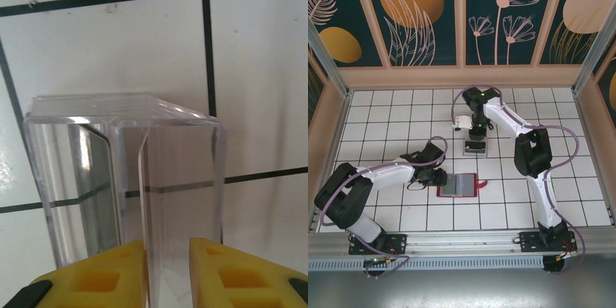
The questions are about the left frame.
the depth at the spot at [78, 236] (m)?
approximately 0.162 m
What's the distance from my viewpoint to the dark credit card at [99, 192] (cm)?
approximately 15.0 cm
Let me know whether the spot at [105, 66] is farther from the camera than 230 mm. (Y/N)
N
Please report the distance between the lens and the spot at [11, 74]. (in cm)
approximately 13.1 cm
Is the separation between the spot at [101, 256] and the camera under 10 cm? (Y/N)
Y
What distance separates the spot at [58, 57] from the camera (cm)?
approximately 12.9 cm
